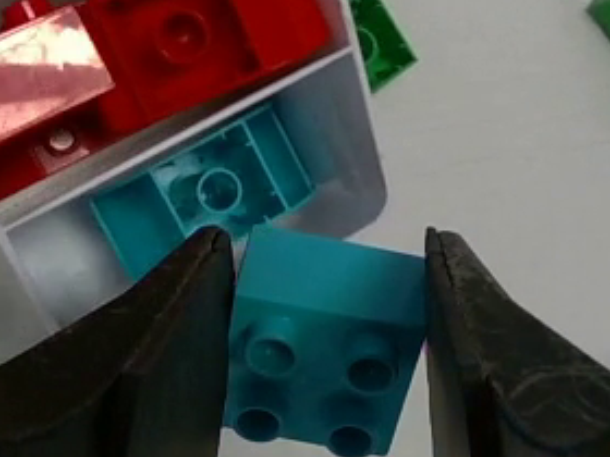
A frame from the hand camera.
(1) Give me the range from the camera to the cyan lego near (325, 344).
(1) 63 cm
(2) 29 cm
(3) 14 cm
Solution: (3) 14 cm
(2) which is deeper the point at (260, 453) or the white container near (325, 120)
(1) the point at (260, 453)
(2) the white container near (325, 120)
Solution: (1) the point at (260, 453)
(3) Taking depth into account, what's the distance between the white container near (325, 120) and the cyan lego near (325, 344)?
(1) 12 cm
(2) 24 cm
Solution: (1) 12 cm
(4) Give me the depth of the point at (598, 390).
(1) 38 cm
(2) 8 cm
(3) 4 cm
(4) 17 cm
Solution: (2) 8 cm
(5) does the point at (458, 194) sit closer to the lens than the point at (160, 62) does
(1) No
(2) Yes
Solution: (1) No
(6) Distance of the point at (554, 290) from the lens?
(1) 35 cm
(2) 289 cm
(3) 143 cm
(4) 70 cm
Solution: (1) 35 cm
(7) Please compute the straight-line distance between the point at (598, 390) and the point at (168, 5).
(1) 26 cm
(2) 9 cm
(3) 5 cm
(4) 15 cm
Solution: (4) 15 cm
